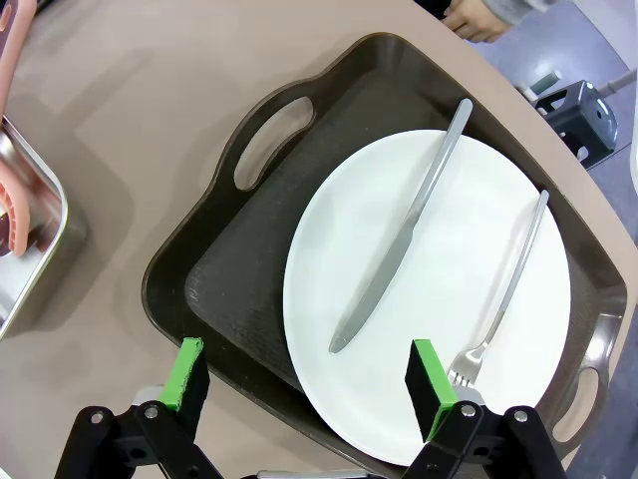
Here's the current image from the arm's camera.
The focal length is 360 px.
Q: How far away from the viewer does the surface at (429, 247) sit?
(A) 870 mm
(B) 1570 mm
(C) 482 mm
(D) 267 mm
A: D
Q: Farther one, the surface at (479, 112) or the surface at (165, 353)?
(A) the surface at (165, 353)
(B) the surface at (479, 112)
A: B
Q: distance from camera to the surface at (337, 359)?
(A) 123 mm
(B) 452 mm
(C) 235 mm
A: C
